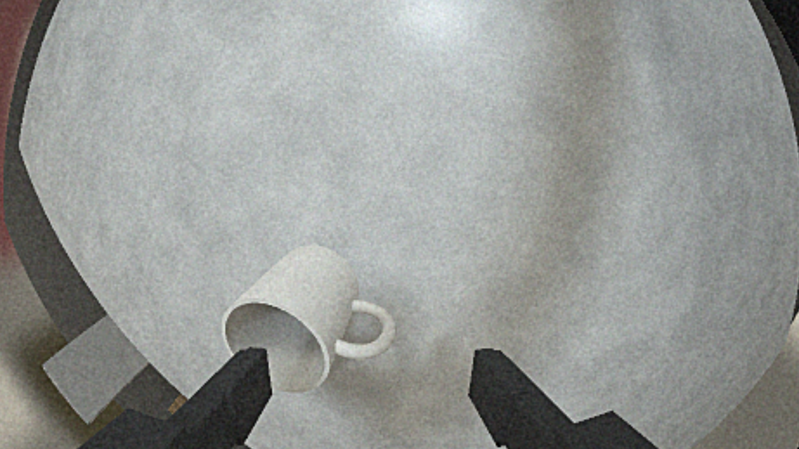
- Determine if the end effector, advanced 5 cm along its pointing direction, would still be short of the mug.
- yes
- I want to know how far the point at column 323, row 435 is from the camera. A rough figure will do.
- It's 35 cm away.
- does the point at column 396, row 439 fall within 20 cm of gripper tips
- no
- To point the jaws dead-on at the mug, how much should they move horizontally and vertically in the tool frame? A rough figure will do.
- Slide 3 cm left and 2 cm up.
